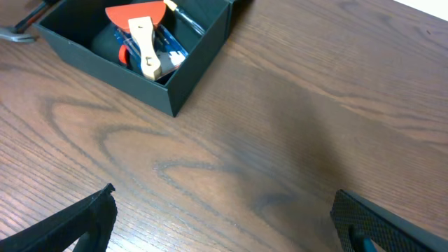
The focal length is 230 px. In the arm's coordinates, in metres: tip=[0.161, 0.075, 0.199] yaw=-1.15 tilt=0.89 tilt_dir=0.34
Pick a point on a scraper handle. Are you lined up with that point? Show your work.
Scraper handle: pixel (141, 24)
Where the gripper would land if lowered straight down: (205, 227)
Offset right in the image ≈ -0.108 m
Offset up in the image ≈ 0.271 m
Image right, in the arm's axes = (cos(yaw), sin(yaw)) = (cos(-1.15), sin(-1.15)) = (0.408, -0.913)
Image up, in the arm's axes = (-sin(yaw), cos(yaw)) = (0.913, 0.408)
Move = offset right × image right + offset up × image up = -0.108 × (0.408, -0.913) + 0.271 × (0.913, 0.408) = (0.203, 0.209) m
Target = tip + move = (0.161, 0.075) + (0.203, 0.209) = (0.364, 0.284) m
Length of the move = √(0.203² + 0.209²) = 0.291 m
Lined up (within 0.02 m)? 0.291 ≥ 0.02, so no
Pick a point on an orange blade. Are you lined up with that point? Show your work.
Orange blade: pixel (120, 13)
Where the gripper would land if lowered straight down: (205, 227)
Offset right in the image ≈ -0.142 m
Offset up in the image ≈ 0.292 m
Image right, in the arm's axes = (cos(yaw), sin(yaw)) = (cos(-1.15), sin(-1.15)) = (0.408, -0.913)
Image up, in the arm's axes = (-sin(yaw), cos(yaw)) = (0.913, 0.408)
Move = offset right × image right + offset up × image up = -0.142 × (0.408, -0.913) + 0.292 × (0.913, 0.408) = (0.209, 0.249) m
Target = tip + move = (0.161, 0.075) + (0.209, 0.249) = (0.370, 0.324) m
Length of the move = √(0.209² + 0.249²) = 0.325 m
Lined up (within 0.02 m)? 0.325 ≥ 0.02, so no
